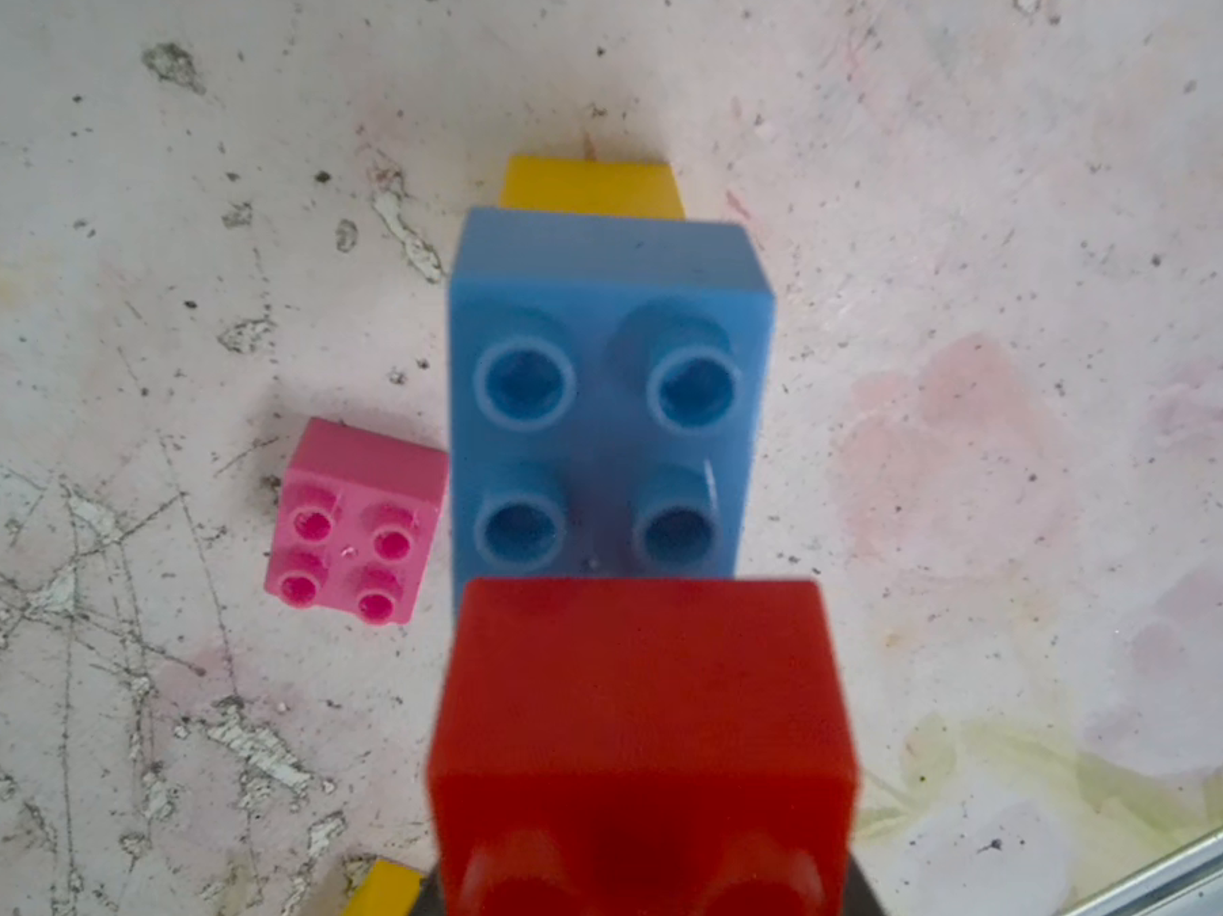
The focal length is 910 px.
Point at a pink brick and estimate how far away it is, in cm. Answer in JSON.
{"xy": [364, 485], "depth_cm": 18.5}
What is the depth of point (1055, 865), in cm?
28.7
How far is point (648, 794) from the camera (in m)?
0.065
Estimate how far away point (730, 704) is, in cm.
6.9
